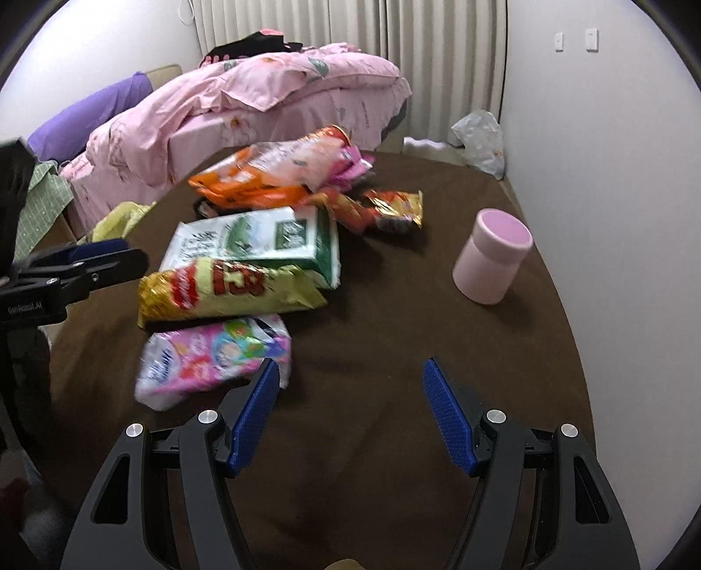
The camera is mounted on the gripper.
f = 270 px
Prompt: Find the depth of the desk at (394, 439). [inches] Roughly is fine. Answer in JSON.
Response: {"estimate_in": 6}

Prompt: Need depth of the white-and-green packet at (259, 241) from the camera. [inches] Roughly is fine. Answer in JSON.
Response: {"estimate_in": 8}

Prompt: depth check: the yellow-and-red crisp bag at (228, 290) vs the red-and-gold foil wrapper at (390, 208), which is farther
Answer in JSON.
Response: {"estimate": "red-and-gold foil wrapper"}

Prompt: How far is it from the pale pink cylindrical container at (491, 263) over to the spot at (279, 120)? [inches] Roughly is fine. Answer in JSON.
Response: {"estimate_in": 18}

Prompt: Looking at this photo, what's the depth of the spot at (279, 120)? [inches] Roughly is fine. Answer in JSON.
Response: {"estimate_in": 17}

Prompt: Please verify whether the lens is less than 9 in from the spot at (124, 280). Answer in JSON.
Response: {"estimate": true}

